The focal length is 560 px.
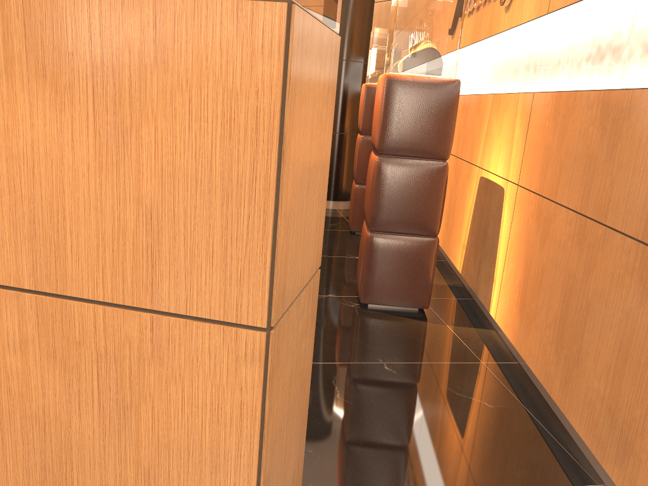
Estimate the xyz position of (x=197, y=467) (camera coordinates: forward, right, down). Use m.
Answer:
(1.03, -0.23, 0.41)

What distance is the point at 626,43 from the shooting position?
2.15 m

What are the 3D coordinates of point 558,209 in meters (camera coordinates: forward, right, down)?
(2.63, 1.10, -0.16)

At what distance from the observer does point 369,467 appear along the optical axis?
2100 millimetres

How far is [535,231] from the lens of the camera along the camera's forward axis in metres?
2.88

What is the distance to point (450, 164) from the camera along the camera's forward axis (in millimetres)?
5018

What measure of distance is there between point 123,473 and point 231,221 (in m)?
0.55

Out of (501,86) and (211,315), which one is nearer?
(211,315)

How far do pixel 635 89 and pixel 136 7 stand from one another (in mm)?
1867

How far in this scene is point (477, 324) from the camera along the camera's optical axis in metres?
3.60

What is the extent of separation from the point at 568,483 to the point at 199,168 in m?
1.94

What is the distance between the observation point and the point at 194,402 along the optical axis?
3.27 ft

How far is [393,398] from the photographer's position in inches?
102

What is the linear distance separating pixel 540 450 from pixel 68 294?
202cm

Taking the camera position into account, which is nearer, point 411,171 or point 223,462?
point 223,462

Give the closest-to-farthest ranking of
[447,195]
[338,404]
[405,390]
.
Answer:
1. [338,404]
2. [405,390]
3. [447,195]

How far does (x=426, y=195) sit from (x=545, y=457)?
1715mm

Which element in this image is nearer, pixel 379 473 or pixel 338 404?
pixel 379 473

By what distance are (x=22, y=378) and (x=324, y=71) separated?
82 centimetres

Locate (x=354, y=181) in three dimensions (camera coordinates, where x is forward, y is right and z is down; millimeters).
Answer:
(5871, 314, -639)

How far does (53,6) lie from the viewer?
0.88m

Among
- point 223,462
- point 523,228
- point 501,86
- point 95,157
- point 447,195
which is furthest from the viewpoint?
point 447,195

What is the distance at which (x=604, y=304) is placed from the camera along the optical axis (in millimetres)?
2137
